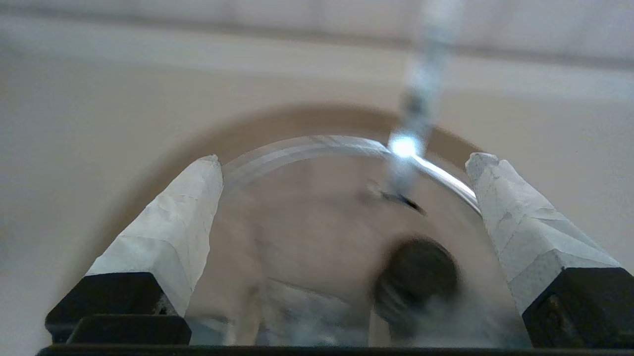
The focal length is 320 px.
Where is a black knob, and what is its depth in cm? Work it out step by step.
Location: (416, 277)
Endpoints: (375, 311), (452, 257)
Size in pixels = sqrt((452 - 375)^2 + (311 - 257)^2) = 94 px
Actual size ≈ 5.3 cm
Distance from the camera = focal length * actual size / size in pixels = 320 * 5.3 / 94 = 18.0 cm
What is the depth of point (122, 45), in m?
0.274
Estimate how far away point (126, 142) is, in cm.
23.3
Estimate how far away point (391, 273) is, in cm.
17.3
